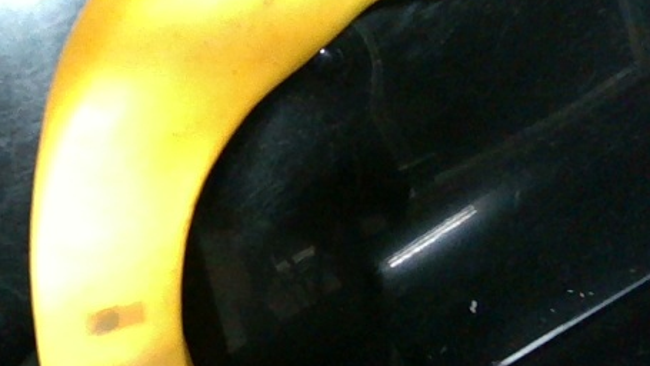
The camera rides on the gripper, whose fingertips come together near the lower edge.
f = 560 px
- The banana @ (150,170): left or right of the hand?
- left
